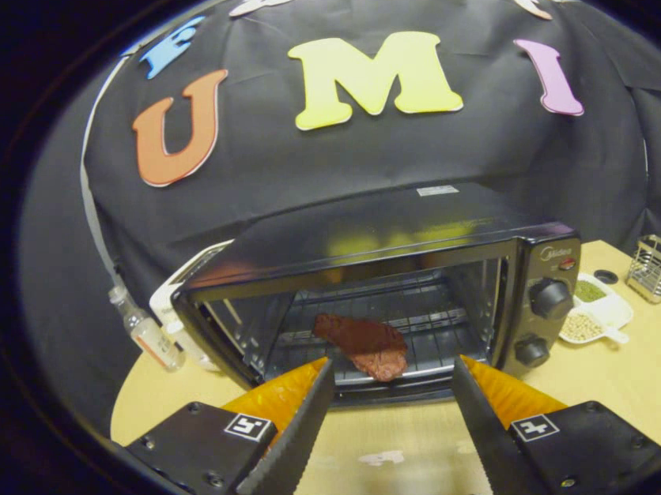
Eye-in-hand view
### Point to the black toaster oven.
(390,291)

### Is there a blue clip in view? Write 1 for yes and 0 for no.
0

